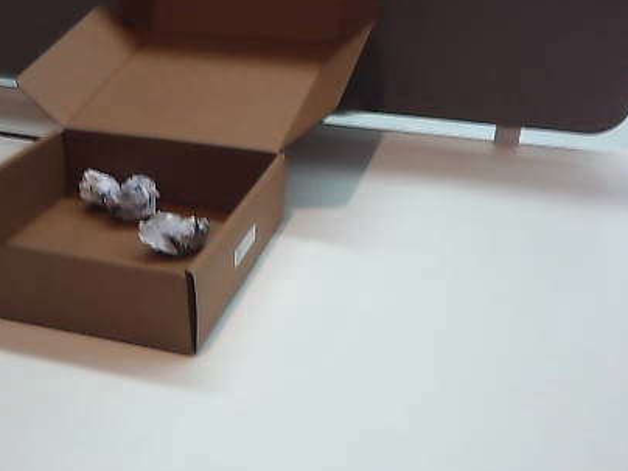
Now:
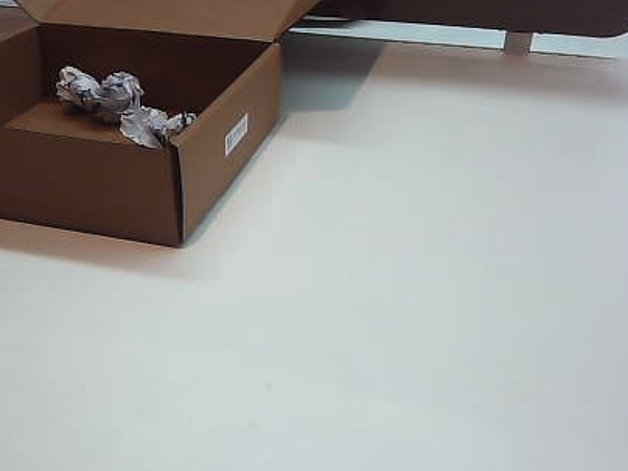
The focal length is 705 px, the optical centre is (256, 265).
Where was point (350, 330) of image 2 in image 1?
[347, 445]
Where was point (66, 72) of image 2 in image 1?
[88, 175]
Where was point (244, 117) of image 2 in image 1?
[252, 227]
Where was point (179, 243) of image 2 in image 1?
[192, 352]
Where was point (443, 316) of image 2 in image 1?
[432, 431]
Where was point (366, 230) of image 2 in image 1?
[362, 339]
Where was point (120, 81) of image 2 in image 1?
[138, 185]
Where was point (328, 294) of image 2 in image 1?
[328, 407]
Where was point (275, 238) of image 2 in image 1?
[280, 347]
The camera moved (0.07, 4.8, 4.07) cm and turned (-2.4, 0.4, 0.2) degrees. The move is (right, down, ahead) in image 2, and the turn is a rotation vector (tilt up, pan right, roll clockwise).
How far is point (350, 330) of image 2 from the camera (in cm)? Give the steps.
Match in image 1: (347, 445)
Lens distortion: small
Corrected for the turn = (347, 445) rotated by (2.4, -0.4, -0.2) degrees = (342, 413)
Disparity in y = 413 - 330 = 83 px
Pixels from centre = 413 - 265 = 148 px
Depth = (focal length * move down - pixels from centre * move ahead) / disparity = (705 * 4.8 - 148 * 4.07) / 83 = (3384 - 602.36) / 83 = 2781.64 / 83 = 33.5 cm
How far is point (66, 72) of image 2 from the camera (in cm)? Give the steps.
Match in image 1: (88, 175)
Lens distortion: small
Corrected for the turn = (88, 175) rotated by (2.4, -0.4, -0.2) degrees = (81, 145)
Disparity in y = 145 - 72 = 73 px
Pixels from centre = 145 - 265 = -120 px
Depth = (focal length * move down - pixels from centre * move ahead) / disparity = (705 * 4.8 - (-120) * 4.07) / 73 = (3384 - (-488.4)) / 73 = 3872.4 / 73 = 53.0 cm
